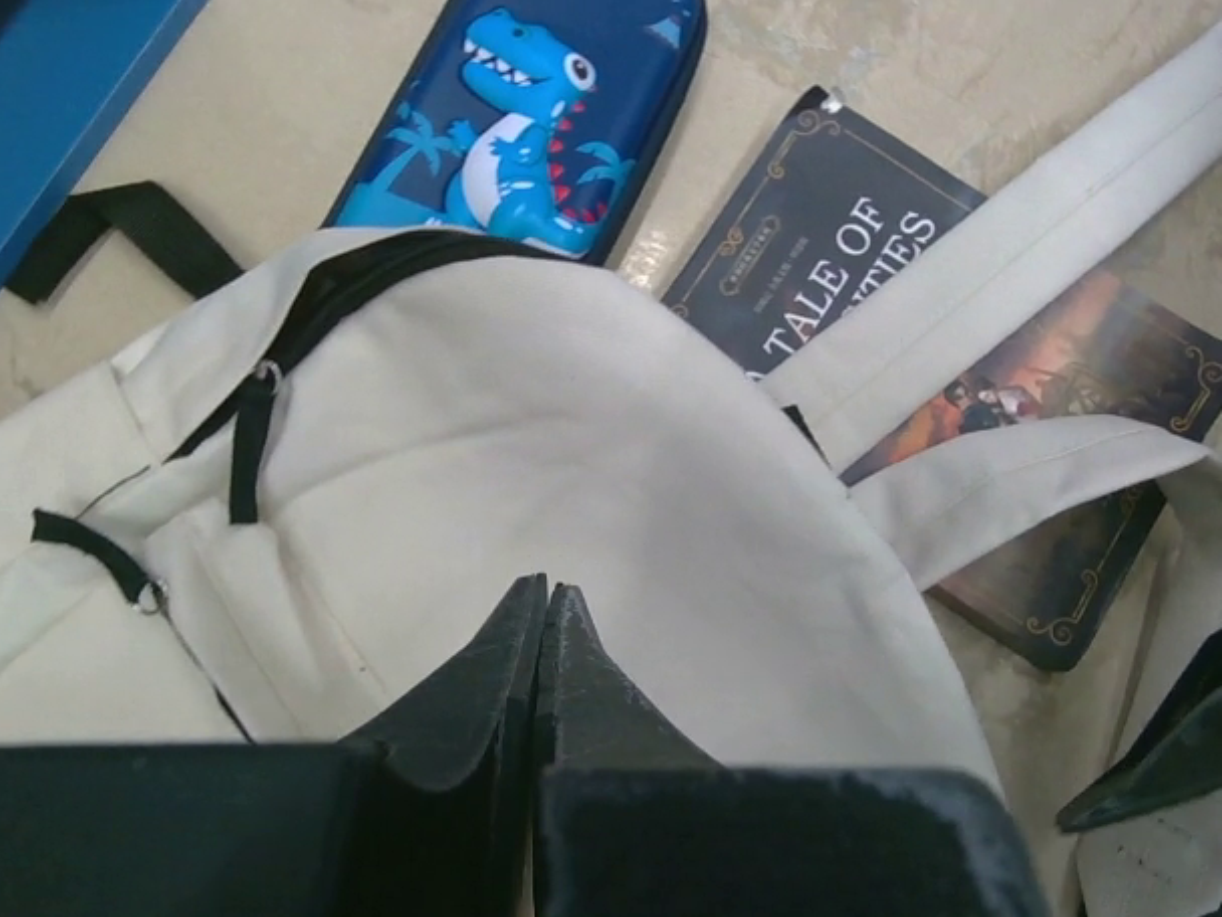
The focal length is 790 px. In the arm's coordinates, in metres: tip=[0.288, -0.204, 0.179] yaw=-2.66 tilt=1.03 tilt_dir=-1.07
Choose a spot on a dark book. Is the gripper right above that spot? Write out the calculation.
Dark book: pixel (843, 222)
Spot straight below the gripper: (576, 609)
Offset right in the picture ≈ 0.109 m
Offset up in the picture ≈ 0.154 m
Picture right, in the arm's axes = (cos(yaw), sin(yaw)) = (cos(-2.66), sin(-2.66)) = (-0.886, -0.463)
Picture up, in the arm's axes = (-sin(yaw), cos(yaw)) = (0.463, -0.886)
Move = offset right · picture right + offset up · picture up = 0.109 · (-0.886, -0.463) + 0.154 · (0.463, -0.886) = (-0.025, -0.187) m
Goal = tip + move = (0.288, -0.204) + (-0.025, -0.187) = (0.263, -0.391) m
Distance to move = √((-0.025)² + (-0.187)²) = 0.189 m
Lined up (within 0.02 m)? 0.189 ≥ 0.02, so no
